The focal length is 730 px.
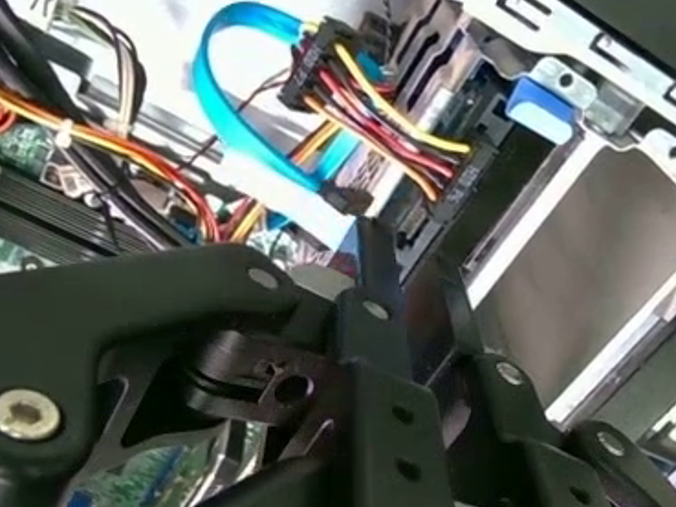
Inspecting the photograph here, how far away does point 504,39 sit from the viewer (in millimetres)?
190

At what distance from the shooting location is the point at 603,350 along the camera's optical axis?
20.7 cm

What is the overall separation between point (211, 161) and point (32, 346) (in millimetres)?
285

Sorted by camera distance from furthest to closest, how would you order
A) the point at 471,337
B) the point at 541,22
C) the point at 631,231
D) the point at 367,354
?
the point at 631,231 > the point at 541,22 > the point at 471,337 > the point at 367,354

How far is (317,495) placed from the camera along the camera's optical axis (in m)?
0.08

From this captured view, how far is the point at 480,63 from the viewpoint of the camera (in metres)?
0.19

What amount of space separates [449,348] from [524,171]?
80 millimetres

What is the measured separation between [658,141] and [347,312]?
0.11 metres

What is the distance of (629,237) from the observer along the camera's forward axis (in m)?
0.26

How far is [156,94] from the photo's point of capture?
0.34 meters

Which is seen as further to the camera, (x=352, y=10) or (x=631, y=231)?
(x=352, y=10)

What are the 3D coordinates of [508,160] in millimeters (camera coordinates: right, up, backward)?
(45, 24, -195)

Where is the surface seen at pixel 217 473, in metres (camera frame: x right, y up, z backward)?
(-0.058, -0.106, -0.341)

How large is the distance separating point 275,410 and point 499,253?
110 millimetres

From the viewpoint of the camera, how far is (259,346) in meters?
0.11

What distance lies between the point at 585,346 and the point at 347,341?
168mm

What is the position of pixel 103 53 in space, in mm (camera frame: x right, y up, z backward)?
(-105, 89, -335)

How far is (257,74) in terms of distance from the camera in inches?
13.38

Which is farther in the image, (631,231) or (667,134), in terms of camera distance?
(631,231)

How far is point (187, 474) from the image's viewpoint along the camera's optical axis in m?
0.36

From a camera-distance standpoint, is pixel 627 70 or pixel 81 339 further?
pixel 627 70

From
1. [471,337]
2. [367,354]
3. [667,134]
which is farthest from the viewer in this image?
[667,134]

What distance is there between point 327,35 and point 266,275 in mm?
89
